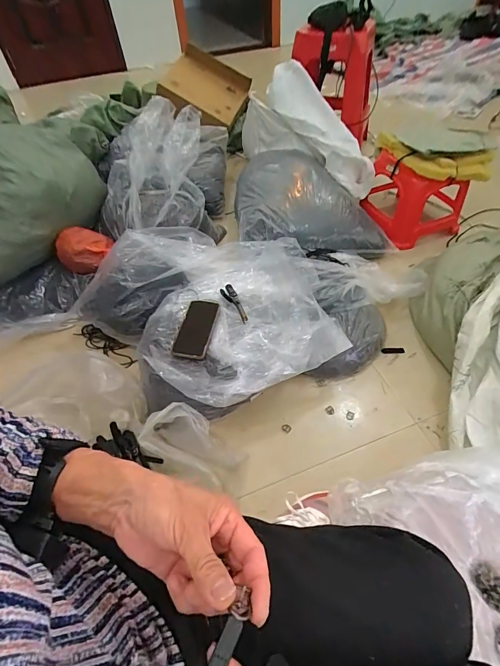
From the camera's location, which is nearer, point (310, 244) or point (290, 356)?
point (290, 356)

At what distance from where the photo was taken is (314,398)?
882 mm

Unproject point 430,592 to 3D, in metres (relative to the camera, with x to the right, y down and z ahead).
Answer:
(0.157, 0.225, 0.296)

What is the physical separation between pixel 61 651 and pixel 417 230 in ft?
4.581

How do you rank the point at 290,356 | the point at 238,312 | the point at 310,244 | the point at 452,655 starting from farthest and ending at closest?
the point at 310,244 > the point at 238,312 > the point at 290,356 > the point at 452,655

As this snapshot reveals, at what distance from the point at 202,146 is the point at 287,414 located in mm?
1179

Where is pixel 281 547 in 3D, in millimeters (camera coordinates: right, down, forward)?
(32, 212, 337)

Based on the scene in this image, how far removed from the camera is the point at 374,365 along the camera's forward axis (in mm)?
942

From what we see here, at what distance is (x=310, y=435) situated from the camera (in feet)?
2.693

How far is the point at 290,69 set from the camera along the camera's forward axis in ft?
5.098

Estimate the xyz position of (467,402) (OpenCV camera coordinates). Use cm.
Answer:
(48.8, 15.6, 76.3)

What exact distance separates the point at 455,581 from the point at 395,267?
41.14 inches

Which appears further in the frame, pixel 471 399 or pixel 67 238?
pixel 67 238

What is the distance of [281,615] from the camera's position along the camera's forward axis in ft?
1.001

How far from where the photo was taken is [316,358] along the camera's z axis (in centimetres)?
79.4

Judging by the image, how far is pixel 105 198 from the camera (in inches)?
46.78

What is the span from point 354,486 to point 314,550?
0.942 feet

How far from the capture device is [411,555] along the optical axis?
1.037ft

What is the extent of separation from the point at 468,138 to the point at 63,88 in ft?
5.634

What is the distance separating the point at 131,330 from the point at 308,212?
2.442ft

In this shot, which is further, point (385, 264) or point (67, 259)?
point (385, 264)

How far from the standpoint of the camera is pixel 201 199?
3.949 feet

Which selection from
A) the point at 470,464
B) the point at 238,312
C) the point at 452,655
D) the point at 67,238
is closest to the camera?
the point at 452,655
